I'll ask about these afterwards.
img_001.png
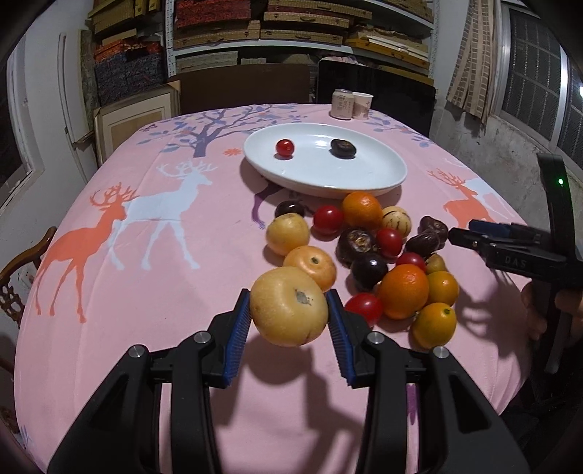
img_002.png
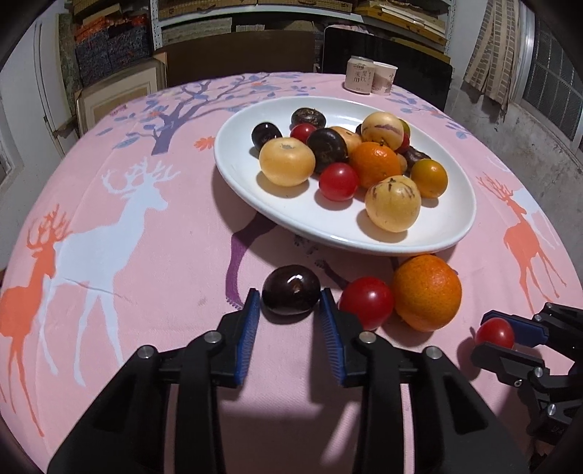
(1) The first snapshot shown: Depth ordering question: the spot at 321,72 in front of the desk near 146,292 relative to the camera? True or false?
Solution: False
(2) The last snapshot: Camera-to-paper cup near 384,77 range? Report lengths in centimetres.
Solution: 39.4 cm
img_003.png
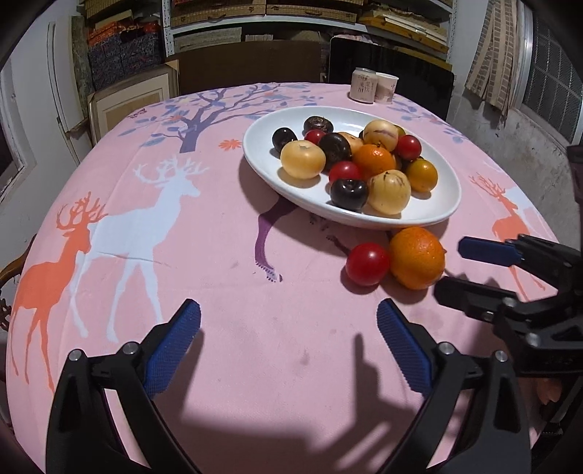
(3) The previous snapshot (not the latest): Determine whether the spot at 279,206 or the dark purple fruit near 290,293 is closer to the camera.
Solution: The dark purple fruit near 290,293
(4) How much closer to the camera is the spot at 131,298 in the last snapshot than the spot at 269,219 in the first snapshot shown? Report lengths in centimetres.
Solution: 11.8 cm
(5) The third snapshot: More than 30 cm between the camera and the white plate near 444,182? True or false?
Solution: False
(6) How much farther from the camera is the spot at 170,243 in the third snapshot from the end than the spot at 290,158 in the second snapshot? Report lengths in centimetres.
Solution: 5.7 cm
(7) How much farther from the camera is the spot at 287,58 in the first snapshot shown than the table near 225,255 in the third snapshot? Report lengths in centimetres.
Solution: 95.7 cm
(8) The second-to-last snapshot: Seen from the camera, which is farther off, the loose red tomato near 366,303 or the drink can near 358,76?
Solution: The drink can
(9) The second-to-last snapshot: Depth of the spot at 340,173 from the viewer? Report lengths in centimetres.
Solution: 15.4 cm
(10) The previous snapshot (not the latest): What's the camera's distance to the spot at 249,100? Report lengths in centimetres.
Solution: 33.8 cm
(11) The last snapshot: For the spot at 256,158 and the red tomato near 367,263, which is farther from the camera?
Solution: The spot at 256,158
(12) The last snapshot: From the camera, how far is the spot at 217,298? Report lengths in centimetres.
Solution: 14.6 cm
